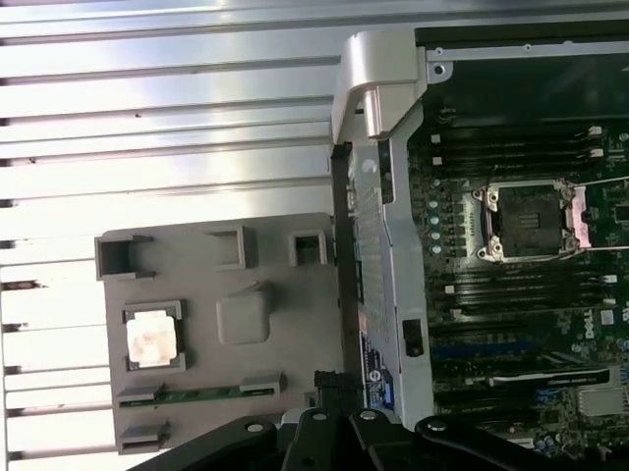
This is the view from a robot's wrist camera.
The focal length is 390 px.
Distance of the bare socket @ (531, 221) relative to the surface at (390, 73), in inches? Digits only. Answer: 9.2
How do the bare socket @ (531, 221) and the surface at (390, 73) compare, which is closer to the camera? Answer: surface at (390, 73)
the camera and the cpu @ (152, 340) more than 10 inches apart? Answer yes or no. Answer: yes
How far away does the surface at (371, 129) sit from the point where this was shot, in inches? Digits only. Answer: 8.6
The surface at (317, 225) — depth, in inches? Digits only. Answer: 14.5
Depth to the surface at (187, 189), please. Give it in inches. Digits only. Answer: 14.7
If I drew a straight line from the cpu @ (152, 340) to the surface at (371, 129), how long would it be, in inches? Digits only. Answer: 10.5
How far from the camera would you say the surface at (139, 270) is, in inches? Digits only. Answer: 14.2
